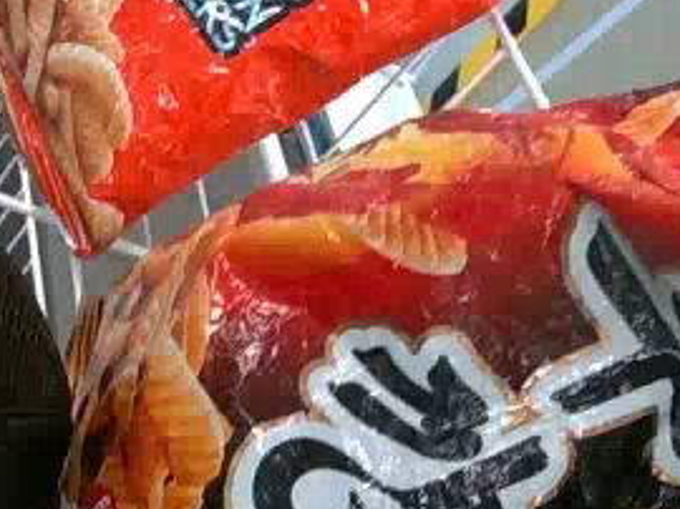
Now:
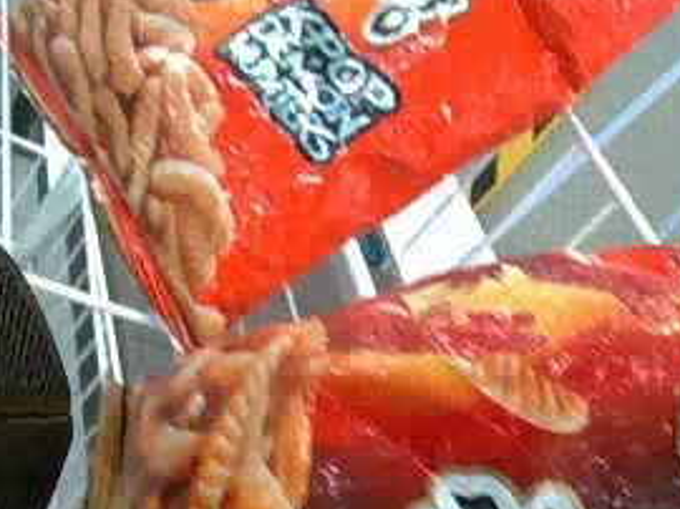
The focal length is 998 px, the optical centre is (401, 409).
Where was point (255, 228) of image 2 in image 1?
[156, 120]
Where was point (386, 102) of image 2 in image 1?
out of view
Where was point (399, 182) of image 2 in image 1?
[311, 79]
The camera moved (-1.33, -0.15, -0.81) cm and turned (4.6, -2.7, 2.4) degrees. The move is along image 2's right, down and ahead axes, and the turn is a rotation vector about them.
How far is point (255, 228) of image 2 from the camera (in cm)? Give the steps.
Same point in image 1: (156, 120)
Lens distortion: small
Without the rotation = (156, 120) rotated by (-4.6, 2.7, -2.4) degrees = (200, 217)
Disparity in x = 200 - 255 = -55 px
Pixels from centre = 200 - 401 = -201 px
Depth = (focal length * move right - pixels from centre * move ahead) / disparity = (998 * (-1.33) - (-201) * (-0.81)) / (-55) = (-1327.34 - 162.81) / (-55) = -1490.15 / (-55) = 27.1 cm
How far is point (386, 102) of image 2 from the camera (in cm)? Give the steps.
Same point in image 1: out of view, so can't triangulate
Depth ~ 26.2 cm
